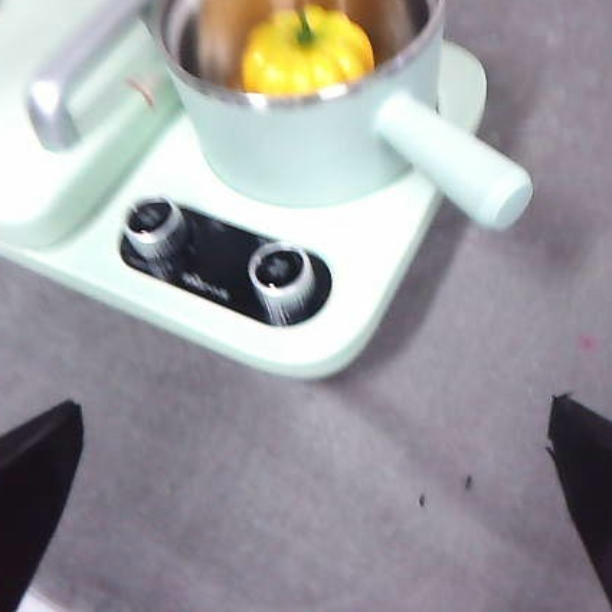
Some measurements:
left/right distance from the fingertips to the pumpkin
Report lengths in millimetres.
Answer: left by 6 mm
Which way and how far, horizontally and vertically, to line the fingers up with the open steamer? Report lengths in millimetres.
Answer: left by 6 mm, up by 12 mm
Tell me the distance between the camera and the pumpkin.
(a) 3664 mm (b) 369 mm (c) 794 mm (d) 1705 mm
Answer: b
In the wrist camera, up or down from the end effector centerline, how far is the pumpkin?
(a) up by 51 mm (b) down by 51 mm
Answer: a
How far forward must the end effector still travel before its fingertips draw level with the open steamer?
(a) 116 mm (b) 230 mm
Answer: b
